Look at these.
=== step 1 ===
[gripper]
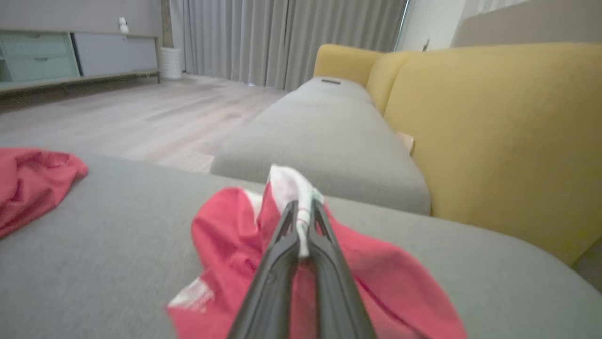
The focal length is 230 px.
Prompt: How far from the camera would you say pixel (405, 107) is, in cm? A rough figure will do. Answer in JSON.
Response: {"answer_cm": 103}

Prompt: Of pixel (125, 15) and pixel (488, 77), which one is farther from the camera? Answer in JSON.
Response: {"answer": "pixel (125, 15)"}

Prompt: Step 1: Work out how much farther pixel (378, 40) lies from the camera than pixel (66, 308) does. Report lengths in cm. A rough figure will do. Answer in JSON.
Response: {"answer_cm": 287}

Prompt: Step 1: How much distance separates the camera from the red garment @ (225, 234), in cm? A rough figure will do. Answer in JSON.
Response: {"answer_cm": 18}

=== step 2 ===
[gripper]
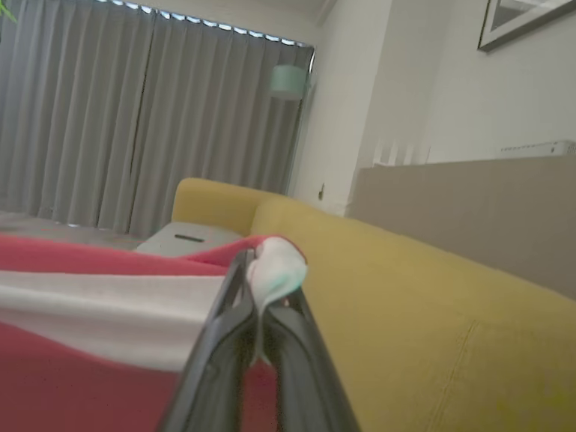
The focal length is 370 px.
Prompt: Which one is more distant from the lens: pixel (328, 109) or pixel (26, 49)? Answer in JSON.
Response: {"answer": "pixel (26, 49)"}

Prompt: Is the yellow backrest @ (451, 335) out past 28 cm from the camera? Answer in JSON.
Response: {"answer": true}

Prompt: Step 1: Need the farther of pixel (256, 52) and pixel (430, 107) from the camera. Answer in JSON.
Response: {"answer": "pixel (256, 52)"}

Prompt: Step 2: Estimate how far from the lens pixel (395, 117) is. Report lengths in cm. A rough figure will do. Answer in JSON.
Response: {"answer_cm": 169}

